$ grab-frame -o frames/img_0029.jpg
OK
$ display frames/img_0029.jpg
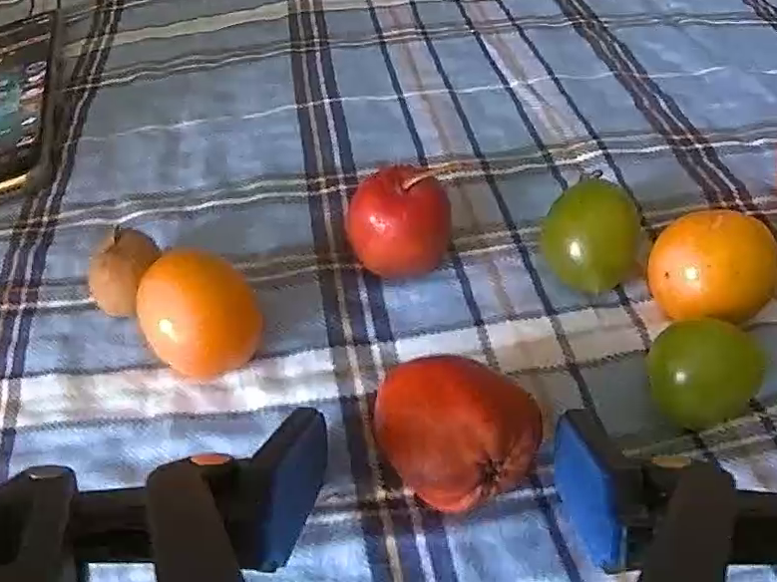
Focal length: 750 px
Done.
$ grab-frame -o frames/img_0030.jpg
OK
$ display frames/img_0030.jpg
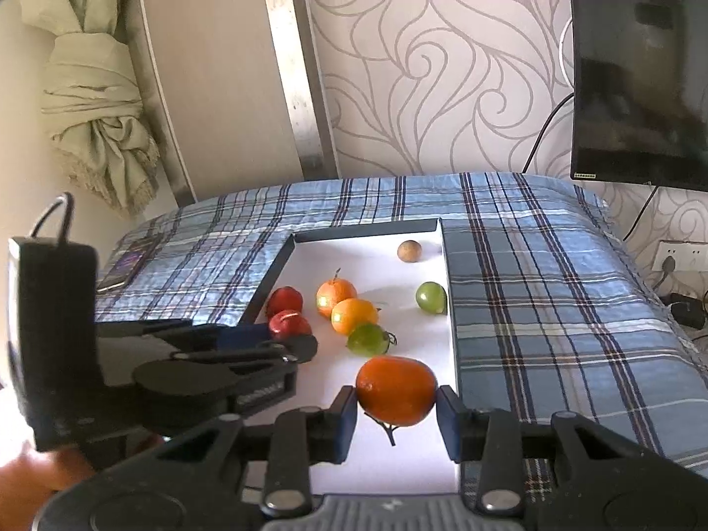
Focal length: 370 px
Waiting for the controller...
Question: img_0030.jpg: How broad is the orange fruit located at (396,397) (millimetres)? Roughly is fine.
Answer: about 31 millimetres

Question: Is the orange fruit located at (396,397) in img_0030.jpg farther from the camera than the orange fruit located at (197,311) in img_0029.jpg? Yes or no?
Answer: no

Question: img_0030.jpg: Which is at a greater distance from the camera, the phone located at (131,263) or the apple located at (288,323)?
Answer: the phone

